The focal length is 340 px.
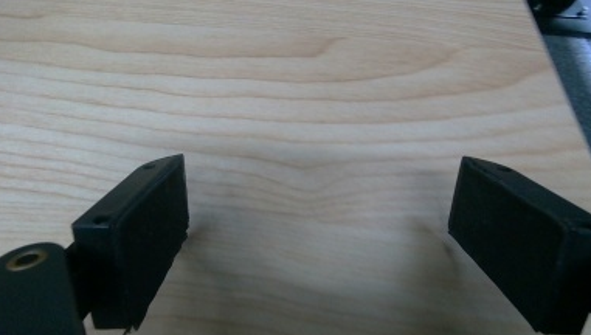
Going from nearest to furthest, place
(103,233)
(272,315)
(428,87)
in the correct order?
(103,233) → (272,315) → (428,87)

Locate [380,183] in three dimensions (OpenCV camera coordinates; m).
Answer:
(0.029, 0.005, 0.115)

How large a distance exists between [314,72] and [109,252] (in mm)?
105

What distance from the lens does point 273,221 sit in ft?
0.35

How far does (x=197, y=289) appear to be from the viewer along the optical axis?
0.10 metres

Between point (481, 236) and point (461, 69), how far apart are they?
8.8 cm

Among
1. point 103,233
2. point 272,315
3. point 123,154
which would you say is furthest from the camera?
point 123,154

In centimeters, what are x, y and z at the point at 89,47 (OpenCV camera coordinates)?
(-8.9, -5.2, 14.0)

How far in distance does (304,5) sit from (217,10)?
41mm

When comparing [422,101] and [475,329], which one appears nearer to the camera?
[475,329]

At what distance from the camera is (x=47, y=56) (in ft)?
0.45

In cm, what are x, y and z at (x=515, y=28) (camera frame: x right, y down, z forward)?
(10.2, -6.5, 15.7)

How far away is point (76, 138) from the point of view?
11.8cm

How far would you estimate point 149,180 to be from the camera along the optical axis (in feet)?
0.24

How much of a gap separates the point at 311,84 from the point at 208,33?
0.175 feet

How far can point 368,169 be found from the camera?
0.12m

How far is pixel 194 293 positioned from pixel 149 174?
40 millimetres

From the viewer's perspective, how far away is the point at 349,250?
10.4 centimetres

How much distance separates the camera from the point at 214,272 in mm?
99

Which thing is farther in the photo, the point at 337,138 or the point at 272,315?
the point at 337,138

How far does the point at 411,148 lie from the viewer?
123mm

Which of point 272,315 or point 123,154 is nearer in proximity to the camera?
point 272,315

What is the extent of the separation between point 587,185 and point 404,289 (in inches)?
3.04
